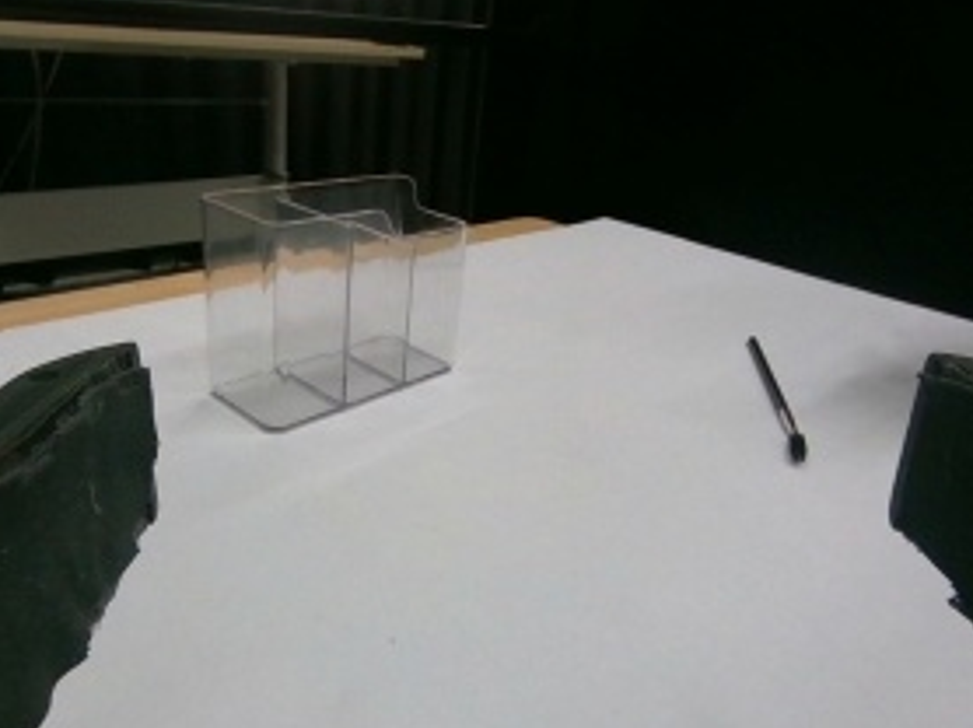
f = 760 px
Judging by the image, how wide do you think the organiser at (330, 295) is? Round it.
It's about 5 in across.
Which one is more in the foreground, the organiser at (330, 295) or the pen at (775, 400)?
The organiser sits closer.
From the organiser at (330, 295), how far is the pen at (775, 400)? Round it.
Straight line: 10 in.
